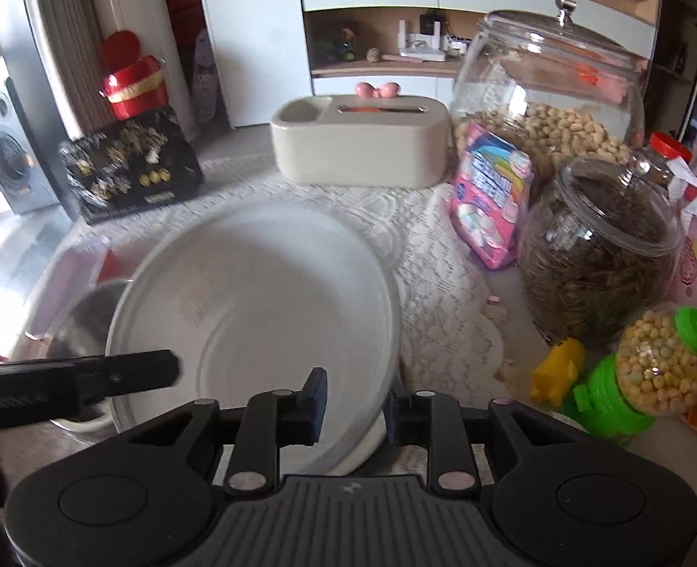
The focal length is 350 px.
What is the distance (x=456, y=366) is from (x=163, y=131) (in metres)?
0.50

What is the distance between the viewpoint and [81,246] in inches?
16.90

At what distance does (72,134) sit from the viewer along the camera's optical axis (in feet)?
3.68

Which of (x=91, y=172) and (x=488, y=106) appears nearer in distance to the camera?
(x=488, y=106)

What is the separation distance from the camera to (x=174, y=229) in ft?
1.55

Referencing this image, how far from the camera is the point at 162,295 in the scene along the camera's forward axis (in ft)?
0.52

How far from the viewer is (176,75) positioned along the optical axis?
1.37m

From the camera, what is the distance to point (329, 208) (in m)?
0.47

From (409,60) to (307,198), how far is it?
4.652 ft

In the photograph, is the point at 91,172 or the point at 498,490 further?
the point at 91,172

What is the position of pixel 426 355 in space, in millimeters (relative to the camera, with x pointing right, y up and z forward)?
(71, -65, 315)

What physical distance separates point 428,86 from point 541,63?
1.31 metres

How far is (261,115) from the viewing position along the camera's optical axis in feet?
5.25

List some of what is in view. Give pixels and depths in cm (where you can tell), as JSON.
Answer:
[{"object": "green toy dispenser", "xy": [656, 362]}, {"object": "smaller jar", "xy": [598, 257], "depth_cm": 23.2}, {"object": "big glass jar", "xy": [551, 95]}, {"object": "pink packet", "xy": [489, 200], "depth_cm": 36.8}]

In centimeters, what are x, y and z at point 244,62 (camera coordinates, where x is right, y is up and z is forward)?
(-48.7, 103.4, 137.8)

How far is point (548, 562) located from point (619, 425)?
26.2cm

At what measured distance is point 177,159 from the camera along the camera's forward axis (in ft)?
1.53
